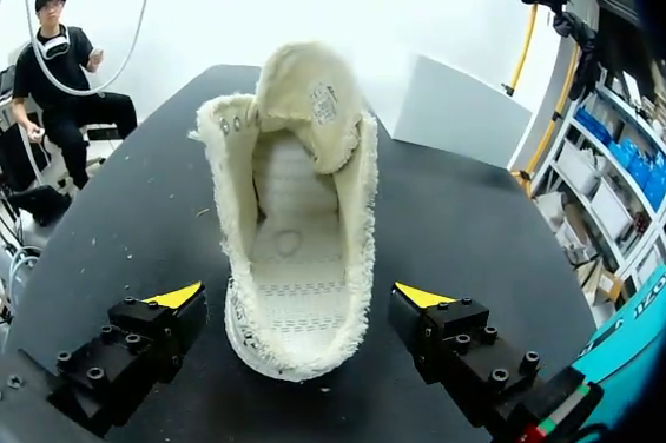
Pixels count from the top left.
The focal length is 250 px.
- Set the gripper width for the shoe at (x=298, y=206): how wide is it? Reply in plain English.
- About 77 mm across.
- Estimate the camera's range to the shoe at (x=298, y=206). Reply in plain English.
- It's 203 mm away.
